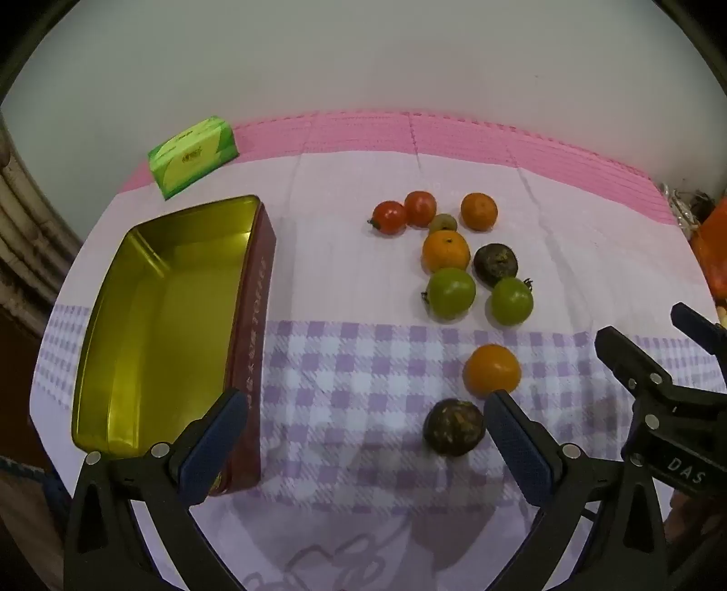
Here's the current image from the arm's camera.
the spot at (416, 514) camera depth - 144 mm.
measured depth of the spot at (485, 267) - 215 mm.
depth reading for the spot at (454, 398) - 181 mm.
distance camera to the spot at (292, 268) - 237 mm.
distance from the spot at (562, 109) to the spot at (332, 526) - 662 mm.
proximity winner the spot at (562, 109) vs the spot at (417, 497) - The spot at (417, 497).
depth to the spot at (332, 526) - 141 mm.
